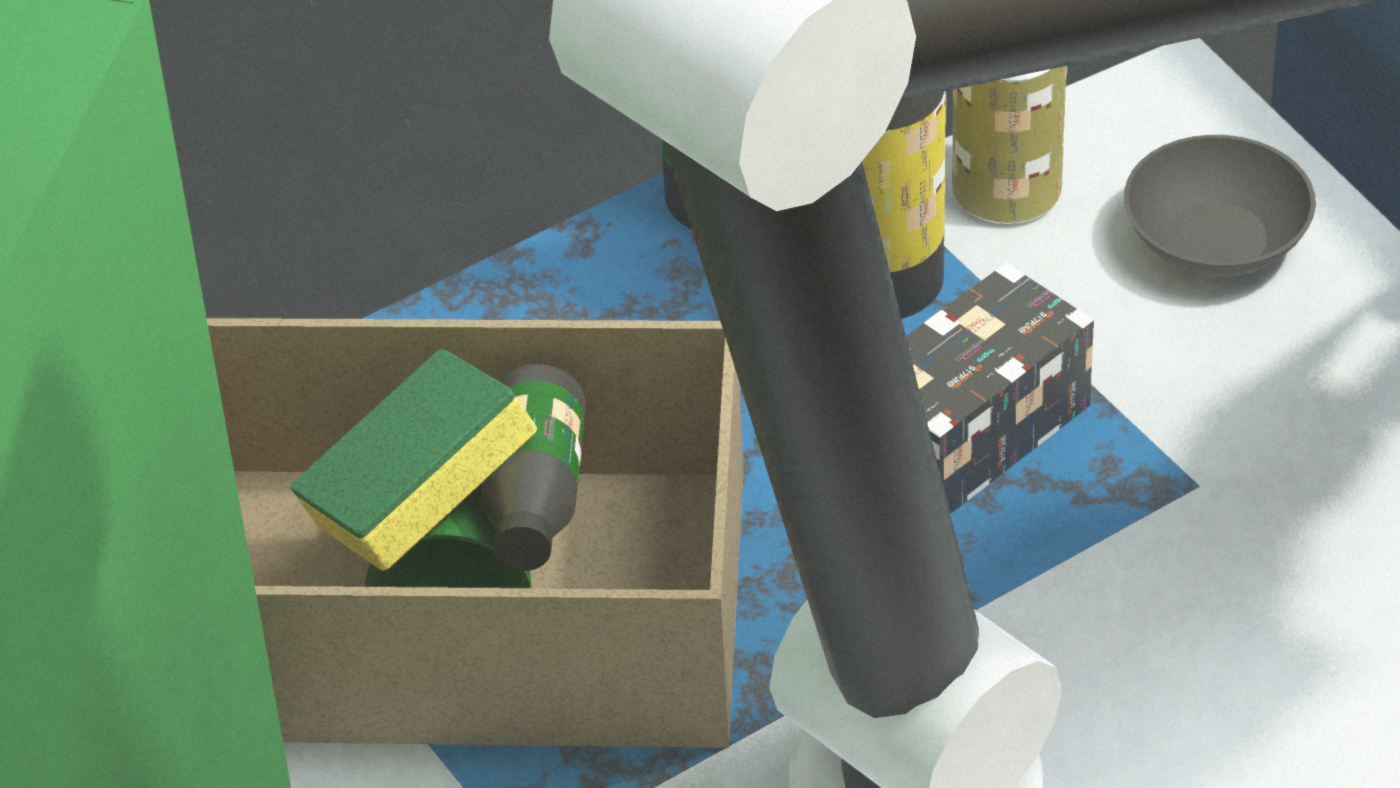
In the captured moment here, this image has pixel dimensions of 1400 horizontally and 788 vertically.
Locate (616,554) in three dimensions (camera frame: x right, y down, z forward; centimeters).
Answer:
(-4.6, 8.9, 220.4)

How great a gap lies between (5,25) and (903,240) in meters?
0.74

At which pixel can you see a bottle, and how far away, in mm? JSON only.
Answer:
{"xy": [537, 469], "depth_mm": 2087}

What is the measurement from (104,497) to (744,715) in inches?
20.24

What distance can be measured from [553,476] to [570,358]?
0.365 ft

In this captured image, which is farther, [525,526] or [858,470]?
[525,526]

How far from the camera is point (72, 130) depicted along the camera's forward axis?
1615mm

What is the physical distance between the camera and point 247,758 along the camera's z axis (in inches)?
77.72

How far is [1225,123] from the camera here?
243.6 centimetres

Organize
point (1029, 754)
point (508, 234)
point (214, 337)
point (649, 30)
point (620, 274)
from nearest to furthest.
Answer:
point (649, 30) < point (1029, 754) < point (214, 337) < point (620, 274) < point (508, 234)

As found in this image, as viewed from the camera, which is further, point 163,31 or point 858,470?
point 163,31

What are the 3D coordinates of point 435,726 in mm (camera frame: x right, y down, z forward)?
(-140, 176, 2108)

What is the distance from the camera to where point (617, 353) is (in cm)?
217.6

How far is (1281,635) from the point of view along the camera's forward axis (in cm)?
214.9

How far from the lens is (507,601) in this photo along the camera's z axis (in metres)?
2.03

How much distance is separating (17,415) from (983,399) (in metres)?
0.72

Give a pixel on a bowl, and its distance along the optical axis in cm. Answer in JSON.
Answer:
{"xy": [1219, 204], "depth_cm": 238.0}

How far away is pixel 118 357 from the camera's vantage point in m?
1.70

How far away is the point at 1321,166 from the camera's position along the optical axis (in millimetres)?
2406
